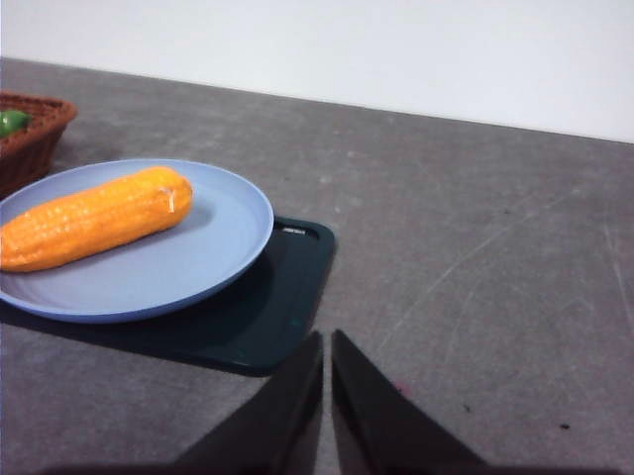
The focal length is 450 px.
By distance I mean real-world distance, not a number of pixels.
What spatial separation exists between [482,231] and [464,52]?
1.117ft

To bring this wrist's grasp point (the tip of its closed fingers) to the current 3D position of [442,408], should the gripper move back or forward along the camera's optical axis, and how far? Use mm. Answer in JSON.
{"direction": "forward", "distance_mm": 124}

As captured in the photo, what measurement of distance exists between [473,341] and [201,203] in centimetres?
24.4

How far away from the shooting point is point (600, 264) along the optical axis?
380 millimetres

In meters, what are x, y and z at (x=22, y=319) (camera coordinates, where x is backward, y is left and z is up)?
(-0.274, 0.185, -0.051)

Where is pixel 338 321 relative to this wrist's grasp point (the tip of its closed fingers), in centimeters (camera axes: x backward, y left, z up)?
(-17.5, -0.8, -2.7)

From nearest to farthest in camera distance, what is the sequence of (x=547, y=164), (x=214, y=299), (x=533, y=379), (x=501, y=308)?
(x=533, y=379) < (x=214, y=299) < (x=501, y=308) < (x=547, y=164)

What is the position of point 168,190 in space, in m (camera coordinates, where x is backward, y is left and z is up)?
(-0.329, 0.115, 0.034)

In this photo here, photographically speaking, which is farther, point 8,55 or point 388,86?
point 8,55

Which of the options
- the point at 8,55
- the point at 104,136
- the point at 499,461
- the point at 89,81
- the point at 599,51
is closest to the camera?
the point at 499,461

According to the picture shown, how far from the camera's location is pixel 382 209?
432 millimetres

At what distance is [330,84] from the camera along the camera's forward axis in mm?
690

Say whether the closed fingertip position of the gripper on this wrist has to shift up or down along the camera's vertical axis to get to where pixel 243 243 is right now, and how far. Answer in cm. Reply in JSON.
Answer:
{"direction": "up", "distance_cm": 2.4}

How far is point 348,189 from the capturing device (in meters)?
0.461

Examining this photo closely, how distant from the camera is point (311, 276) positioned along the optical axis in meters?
0.325

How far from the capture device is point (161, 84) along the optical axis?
0.715 metres

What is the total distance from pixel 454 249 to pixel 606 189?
25.7cm

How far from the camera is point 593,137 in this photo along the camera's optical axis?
0.658 m

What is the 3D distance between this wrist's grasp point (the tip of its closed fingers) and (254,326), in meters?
0.168

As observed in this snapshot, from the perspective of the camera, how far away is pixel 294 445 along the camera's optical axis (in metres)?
0.074

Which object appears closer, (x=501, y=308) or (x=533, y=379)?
(x=533, y=379)

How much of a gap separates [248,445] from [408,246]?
1.058 ft

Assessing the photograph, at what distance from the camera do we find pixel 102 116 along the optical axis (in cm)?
57.9

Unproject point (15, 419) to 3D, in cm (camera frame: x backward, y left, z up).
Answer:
(-22.1, 15.3, -9.1)

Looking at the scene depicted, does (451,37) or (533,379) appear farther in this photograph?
(451,37)

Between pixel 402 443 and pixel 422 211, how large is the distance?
1.243 feet

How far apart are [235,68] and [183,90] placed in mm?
87
